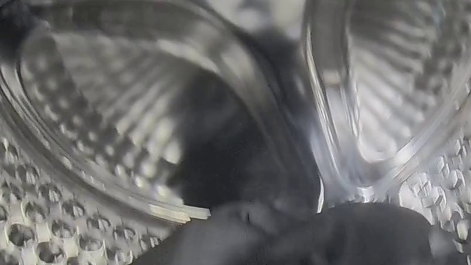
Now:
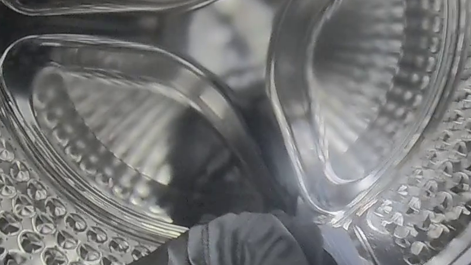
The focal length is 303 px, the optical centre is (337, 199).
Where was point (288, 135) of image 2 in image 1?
[322, 104]
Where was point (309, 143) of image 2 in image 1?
[340, 114]
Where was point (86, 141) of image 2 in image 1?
[83, 117]
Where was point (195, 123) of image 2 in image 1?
[210, 91]
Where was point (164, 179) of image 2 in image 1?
[173, 156]
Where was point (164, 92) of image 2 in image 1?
[176, 52]
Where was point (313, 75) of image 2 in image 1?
[350, 37]
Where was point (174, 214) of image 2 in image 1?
[185, 196]
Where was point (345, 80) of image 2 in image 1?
[382, 43]
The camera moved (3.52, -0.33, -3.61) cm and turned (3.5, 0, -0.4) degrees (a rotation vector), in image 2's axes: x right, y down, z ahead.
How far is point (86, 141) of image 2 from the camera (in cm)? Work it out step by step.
In image 1: (83, 117)
Lens distortion: too large to triangulate
Estimated depth: about 27.0 cm
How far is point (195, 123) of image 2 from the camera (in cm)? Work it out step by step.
In image 1: (210, 91)
Lens distortion: too large to triangulate
Estimated depth: about 29.4 cm
